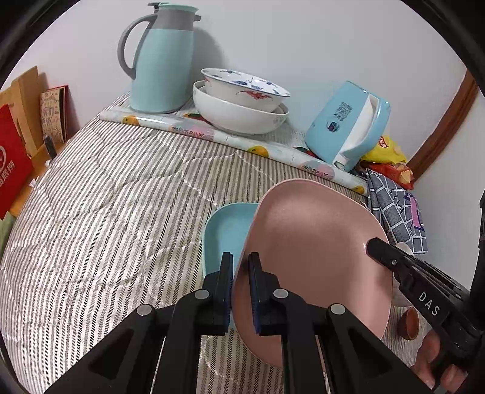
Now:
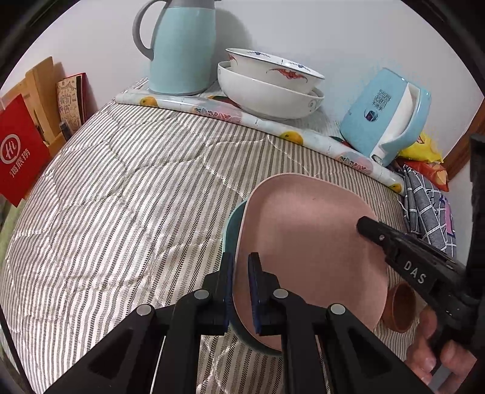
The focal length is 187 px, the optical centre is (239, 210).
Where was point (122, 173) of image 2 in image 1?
[111, 187]
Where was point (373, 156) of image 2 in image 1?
[336, 163]
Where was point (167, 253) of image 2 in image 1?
[156, 255]
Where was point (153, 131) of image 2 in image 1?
[136, 149]
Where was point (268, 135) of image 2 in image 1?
[237, 150]
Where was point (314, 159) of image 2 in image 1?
[279, 169]
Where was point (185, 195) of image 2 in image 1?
[167, 205]
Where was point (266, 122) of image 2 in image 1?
[235, 139]
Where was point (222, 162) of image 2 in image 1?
[197, 176]
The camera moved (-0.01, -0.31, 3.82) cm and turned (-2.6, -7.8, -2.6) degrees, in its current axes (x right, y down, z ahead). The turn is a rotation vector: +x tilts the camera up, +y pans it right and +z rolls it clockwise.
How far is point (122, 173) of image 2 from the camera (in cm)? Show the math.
Same point in image 1: (111, 187)
Lens distortion: too large to triangulate
Estimated depth ≈ 19.3 cm
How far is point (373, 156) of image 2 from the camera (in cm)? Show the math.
Same point in image 1: (336, 163)
Lens distortion: too large to triangulate
Estimated depth ≈ 28.3 cm
